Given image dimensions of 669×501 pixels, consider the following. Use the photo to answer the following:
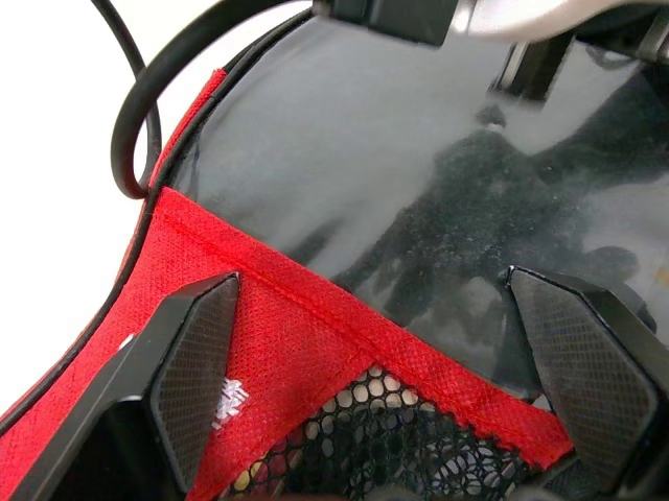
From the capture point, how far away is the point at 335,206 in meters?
0.120

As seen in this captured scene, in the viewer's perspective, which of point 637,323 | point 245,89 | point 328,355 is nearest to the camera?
point 637,323

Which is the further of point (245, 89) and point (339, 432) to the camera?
point (245, 89)

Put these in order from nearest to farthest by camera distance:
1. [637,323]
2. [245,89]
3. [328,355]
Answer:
[637,323], [328,355], [245,89]

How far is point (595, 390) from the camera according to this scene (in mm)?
71

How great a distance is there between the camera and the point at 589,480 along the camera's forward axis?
7.3 centimetres

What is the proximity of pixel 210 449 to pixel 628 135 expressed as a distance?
0.474ft

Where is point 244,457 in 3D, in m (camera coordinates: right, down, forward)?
(-0.019, 0.046, 0.090)

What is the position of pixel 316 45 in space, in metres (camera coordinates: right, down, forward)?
(-0.005, -0.075, 0.149)

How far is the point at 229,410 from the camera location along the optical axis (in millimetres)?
93

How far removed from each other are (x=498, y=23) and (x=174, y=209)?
0.098 m

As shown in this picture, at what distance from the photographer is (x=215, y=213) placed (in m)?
0.123

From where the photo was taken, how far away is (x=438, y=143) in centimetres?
12.0

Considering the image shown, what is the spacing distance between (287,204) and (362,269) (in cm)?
3.3

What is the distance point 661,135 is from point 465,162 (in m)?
0.060

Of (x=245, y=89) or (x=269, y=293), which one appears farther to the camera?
(x=245, y=89)

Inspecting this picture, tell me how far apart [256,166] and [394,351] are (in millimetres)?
71

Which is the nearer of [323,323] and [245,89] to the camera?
[323,323]

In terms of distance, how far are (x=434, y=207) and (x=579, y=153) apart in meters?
0.052

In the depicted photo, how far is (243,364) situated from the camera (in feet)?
0.316

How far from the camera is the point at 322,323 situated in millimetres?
99

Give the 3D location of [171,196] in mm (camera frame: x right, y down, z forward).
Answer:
(-48, -17, 127)

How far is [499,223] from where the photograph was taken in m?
0.109
